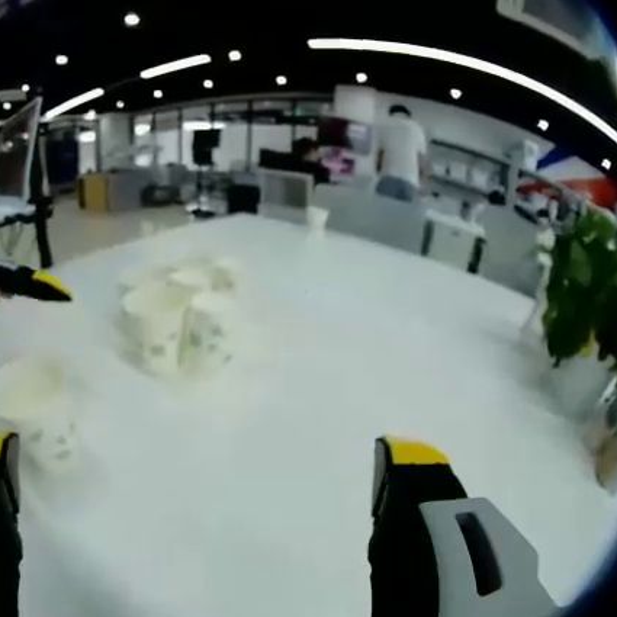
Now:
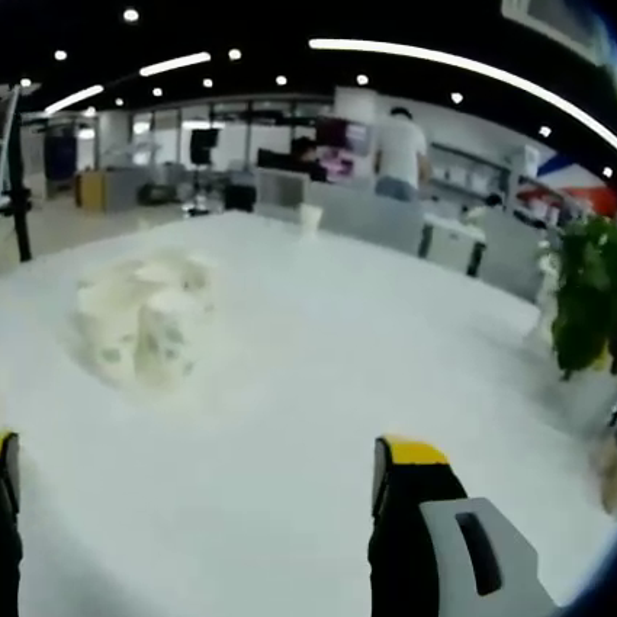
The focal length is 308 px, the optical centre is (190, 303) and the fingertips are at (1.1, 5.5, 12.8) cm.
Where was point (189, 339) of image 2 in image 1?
[227, 334]
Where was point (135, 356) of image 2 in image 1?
[178, 351]
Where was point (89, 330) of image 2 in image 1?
[136, 329]
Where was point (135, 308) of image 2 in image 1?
[180, 309]
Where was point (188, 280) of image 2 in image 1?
[217, 283]
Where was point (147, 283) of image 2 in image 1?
[185, 286]
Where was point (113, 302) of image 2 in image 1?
[159, 304]
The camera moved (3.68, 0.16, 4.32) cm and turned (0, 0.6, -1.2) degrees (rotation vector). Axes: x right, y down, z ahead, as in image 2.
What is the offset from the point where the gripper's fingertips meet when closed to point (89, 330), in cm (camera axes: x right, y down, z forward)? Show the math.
In image 1: (136, 329)
Lens distortion: too large to triangulate
Depth by eye: about 28.0 cm
Right of the camera: about -9.6 cm
Down from the camera: about 2.6 cm
From the fingertips = (right, down, depth) - fingertips = (-9.6, 2.6, 28.0) - (1.1, 5.5, 12.8) = (-10.7, -2.9, 15.2) cm
If I closed now, would that point be between the fingertips? no
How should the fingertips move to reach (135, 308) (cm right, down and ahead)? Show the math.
In image 1: (180, 309)
Lens distortion: small
Without the rotation = (180, 309) rotated by (0, -0.6, 1.2) degrees = (177, 309)
Disparity in x = 177 - 135 = 42 px
Pixels from centre = 177 - 190 = -13 px
Depth = (focal length * move right - pixels from centre * move ahead) / disparity = (308 * 3.68 - (-13) * 4.32) / 42 = (1133.44 - (-56.16)) / 42 = 1189.6 / 42 = 28.3 cm
Right of the camera = (x - centre x) * depth / focal length = (135 - 190) * 28.3 / 308 = -5.1 cm
Down from the camera = (y - centre y) * depth / focal length = (308 - 303) * 28.3 / 308 = 0.5 cm
From the fingertips = (right, down, depth) - fingertips = (-5.1, 0.5, 28.3) - (1.1, 5.5, 12.8) = (-6.2, -5.0, 15.5) cm
If I closed now, would that point be between the fingertips? no
